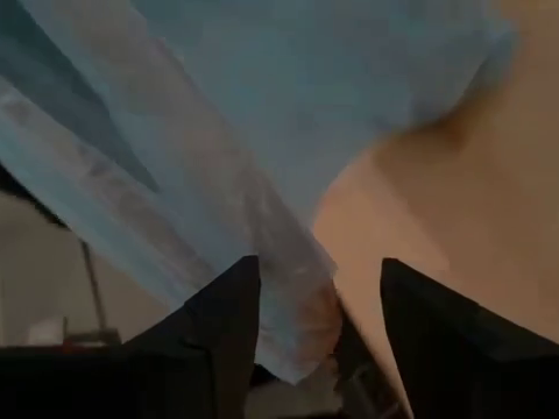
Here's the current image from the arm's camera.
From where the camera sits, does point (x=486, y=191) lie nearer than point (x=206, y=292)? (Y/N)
N
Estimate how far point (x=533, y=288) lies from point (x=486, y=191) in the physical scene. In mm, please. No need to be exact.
89
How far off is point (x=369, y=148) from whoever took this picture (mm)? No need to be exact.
413
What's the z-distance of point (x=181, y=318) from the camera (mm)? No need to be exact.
70
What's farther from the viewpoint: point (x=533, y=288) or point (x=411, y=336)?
point (x=533, y=288)
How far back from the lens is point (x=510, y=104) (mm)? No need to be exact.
330
